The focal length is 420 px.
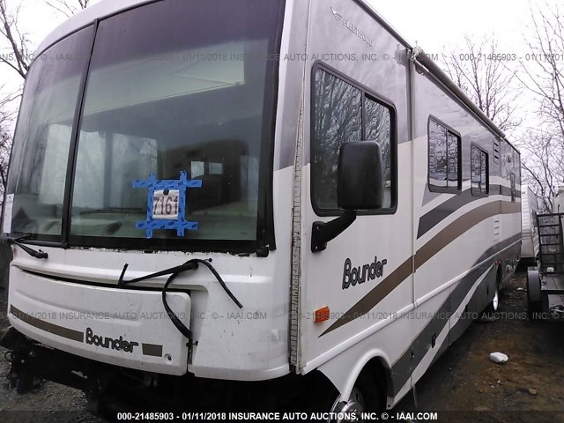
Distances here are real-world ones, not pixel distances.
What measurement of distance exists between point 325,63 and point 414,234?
5.50 ft

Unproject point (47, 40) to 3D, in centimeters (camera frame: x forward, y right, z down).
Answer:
(308, -171, -124)

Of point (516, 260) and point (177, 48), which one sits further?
point (516, 260)

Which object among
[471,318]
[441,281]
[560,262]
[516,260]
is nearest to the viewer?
[441,281]

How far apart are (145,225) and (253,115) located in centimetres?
80

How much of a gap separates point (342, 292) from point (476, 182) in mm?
3869

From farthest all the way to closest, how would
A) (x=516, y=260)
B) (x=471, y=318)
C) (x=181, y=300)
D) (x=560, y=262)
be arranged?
(x=516, y=260), (x=560, y=262), (x=471, y=318), (x=181, y=300)

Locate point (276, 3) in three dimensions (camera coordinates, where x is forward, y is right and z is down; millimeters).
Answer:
(2131, -29, -1051)

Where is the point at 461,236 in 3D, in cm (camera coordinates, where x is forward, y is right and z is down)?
(468, 199, 28)

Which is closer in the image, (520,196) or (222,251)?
(222,251)

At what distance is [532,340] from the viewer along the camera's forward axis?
579 cm

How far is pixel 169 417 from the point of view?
2.26 metres

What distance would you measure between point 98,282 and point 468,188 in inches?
170

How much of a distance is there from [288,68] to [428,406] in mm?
3470

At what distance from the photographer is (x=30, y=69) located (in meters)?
3.19

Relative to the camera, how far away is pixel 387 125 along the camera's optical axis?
10.3 ft

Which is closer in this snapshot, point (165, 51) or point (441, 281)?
point (165, 51)

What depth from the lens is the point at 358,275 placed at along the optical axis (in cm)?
262

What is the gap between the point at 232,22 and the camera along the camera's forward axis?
2.21 meters

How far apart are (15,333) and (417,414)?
3346mm

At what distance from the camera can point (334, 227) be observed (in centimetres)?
212

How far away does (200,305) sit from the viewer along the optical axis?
204cm

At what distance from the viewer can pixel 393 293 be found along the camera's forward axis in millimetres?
3057
